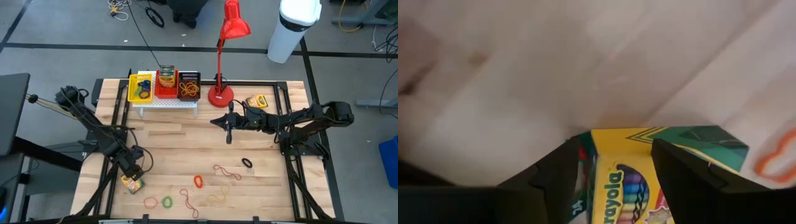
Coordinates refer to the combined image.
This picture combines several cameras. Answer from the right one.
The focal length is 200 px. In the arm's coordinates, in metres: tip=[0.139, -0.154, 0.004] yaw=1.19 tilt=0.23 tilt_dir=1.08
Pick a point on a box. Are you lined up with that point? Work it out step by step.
Box: pixel (623, 180)
Where the gripper would land: (617, 148)
Gap right in the picture ≈ 0.001 m
Gap up in the picture ≈ -0.017 m
Picture right, in the arm's axes = (cos(yaw), sin(yaw)) = (cos(1.19), sin(1.19)) = (0.372, 0.928)
Picture up, in the arm's axes = (-sin(yaw), cos(yaw)) = (-0.928, 0.372)
Move = gap right × picture right + gap up × picture up = 0.001 × (0.372, 0.928) + (-0.017) × (-0.928, 0.372) = (0.016, -0.005) m
Goal = tip + move = (0.139, -0.154) + (0.016, -0.005) = (0.155, -0.159) m
Distance to move = √(0.016² + (-0.005)²) = 0.017 m
Lined up (within 0.02 m)? 0.017 < 0.02, so yes
